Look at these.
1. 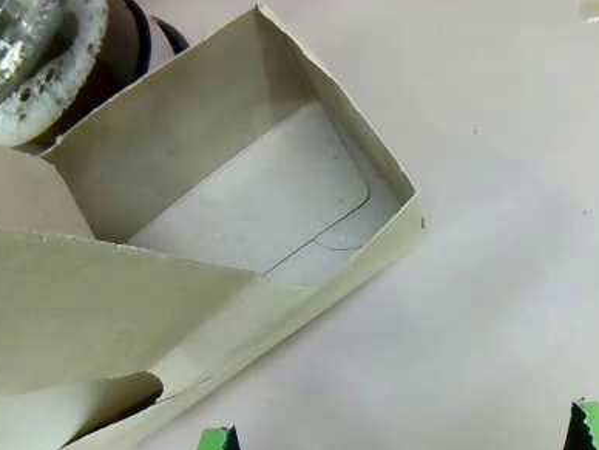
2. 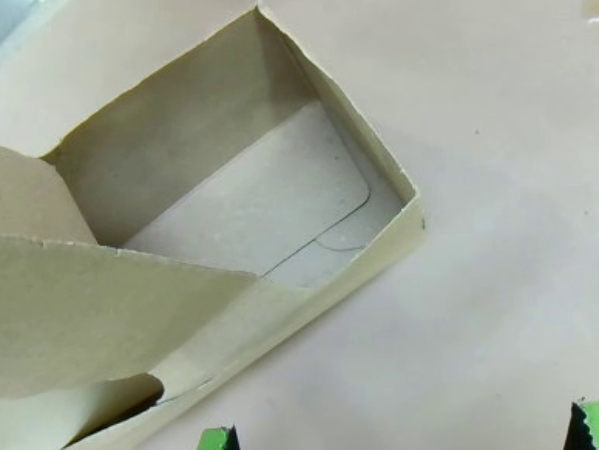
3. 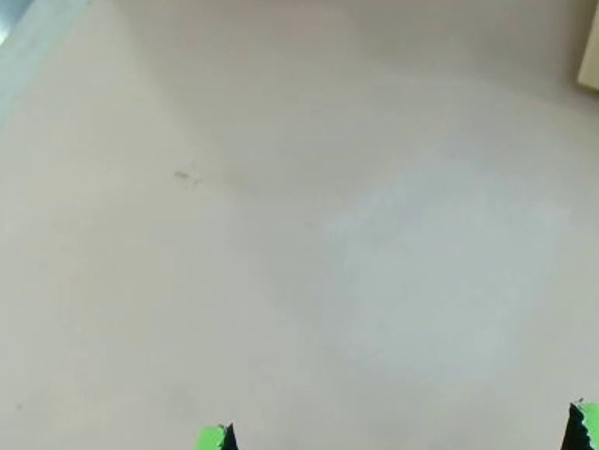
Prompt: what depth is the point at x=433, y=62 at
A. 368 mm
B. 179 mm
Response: A

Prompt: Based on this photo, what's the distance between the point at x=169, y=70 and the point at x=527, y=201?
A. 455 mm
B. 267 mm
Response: B

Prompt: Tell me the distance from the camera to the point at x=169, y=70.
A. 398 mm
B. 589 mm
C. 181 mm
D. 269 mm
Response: A

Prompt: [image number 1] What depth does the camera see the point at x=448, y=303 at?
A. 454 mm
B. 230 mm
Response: B

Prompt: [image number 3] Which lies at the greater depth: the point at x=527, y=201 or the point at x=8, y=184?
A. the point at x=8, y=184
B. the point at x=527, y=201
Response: A

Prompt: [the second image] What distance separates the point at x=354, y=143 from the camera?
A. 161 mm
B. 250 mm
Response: B

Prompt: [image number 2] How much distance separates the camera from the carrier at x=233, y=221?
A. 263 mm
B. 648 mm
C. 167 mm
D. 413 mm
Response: A

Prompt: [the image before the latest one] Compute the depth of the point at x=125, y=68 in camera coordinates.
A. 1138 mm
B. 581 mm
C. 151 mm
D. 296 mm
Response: D

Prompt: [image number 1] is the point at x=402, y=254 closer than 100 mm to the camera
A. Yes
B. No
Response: B

